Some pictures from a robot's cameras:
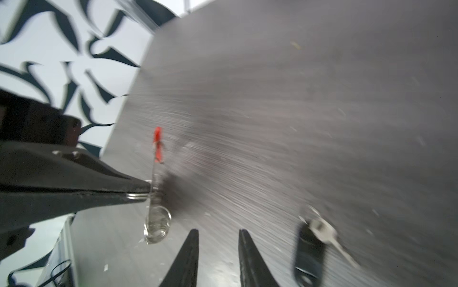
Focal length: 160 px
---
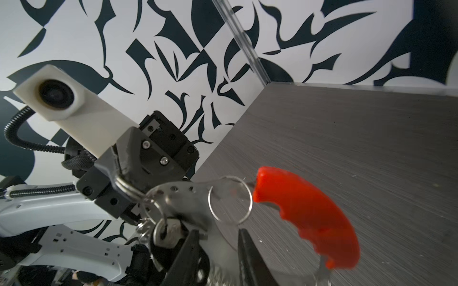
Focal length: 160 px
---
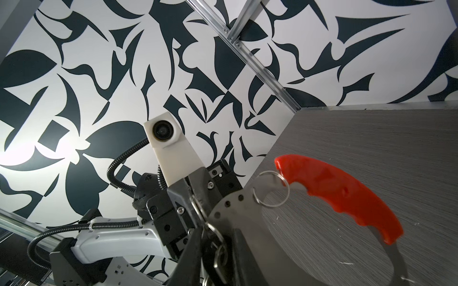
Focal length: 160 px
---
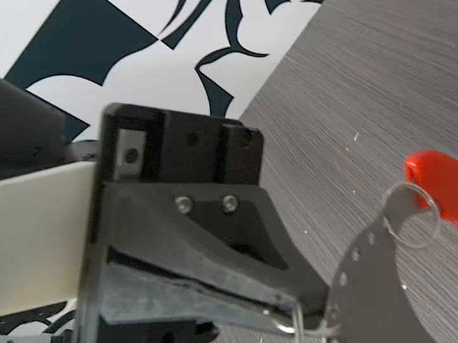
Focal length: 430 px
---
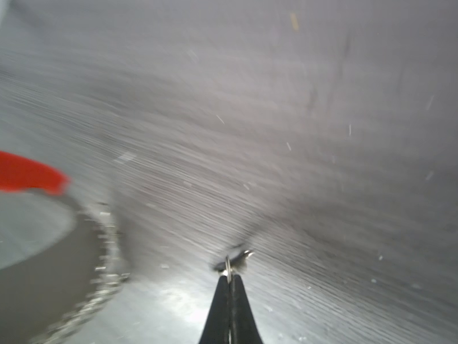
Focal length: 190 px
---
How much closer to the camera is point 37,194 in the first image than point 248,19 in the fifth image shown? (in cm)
9.7
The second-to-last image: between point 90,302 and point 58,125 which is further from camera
point 58,125
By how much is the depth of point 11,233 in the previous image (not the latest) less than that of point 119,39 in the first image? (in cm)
42.1
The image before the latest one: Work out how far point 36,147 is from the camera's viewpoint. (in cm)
23.1
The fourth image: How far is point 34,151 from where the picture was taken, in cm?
23.0
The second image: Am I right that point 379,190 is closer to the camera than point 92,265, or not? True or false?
true
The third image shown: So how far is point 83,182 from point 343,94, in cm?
98.5
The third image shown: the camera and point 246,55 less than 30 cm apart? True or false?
false
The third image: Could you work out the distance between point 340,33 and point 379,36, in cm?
7.3
